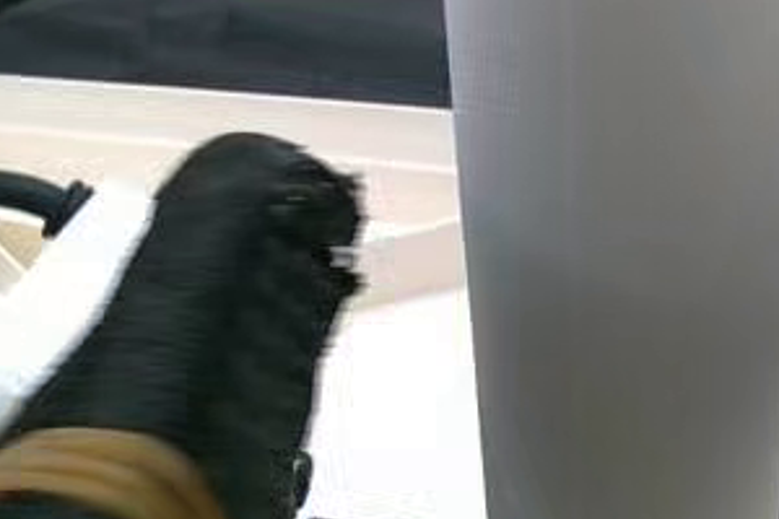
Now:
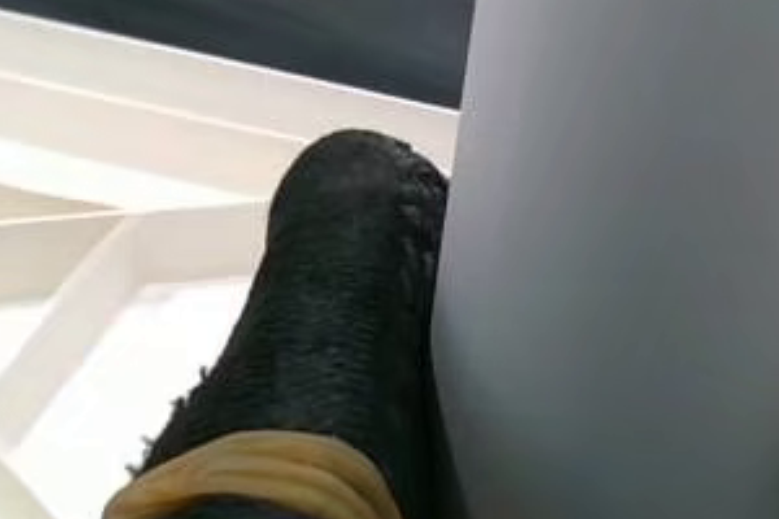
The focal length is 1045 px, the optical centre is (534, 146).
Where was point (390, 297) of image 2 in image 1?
on the gripper
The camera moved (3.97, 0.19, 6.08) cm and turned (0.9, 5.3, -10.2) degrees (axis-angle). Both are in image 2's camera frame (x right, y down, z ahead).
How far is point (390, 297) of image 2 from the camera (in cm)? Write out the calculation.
Match in image 1: it moves with the camera, so can't triangulate
Depth ≈ 7.1 cm
